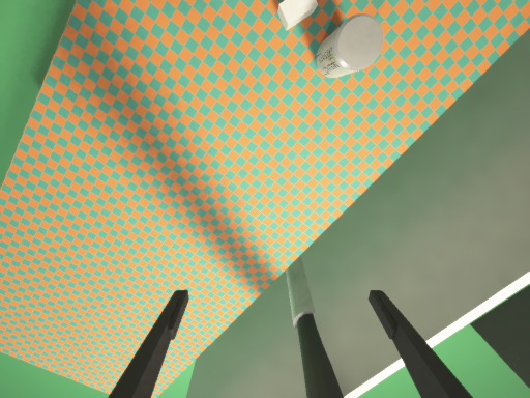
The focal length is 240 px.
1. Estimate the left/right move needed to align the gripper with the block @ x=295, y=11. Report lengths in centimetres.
right by 4.6
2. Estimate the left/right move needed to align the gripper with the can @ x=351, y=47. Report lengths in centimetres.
right by 11.2
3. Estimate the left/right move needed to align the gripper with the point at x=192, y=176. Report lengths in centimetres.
left by 15.8
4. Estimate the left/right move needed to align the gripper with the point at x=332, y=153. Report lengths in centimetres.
right by 14.0
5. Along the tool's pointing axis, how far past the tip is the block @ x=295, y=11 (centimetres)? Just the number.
36.0
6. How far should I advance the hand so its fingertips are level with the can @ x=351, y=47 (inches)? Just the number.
10.9
